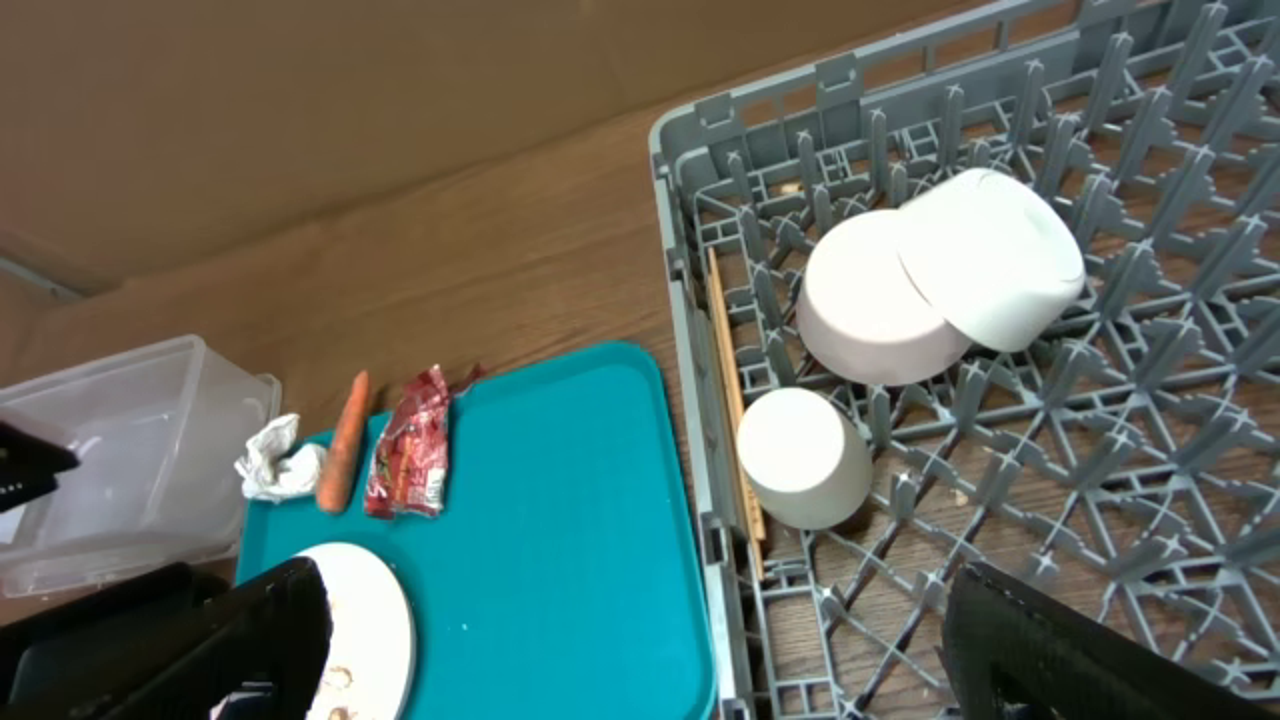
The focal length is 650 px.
Operator: If a robot told to pick up whichever of the carrot or the white cup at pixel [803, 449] is on the left grabbed the wrong one, which did it grab?
Robot: the white cup
Operator: A horizontal scan of the image sees the carrot before the white cup. At which edge, right or left, does the scan finish?
Robot: right
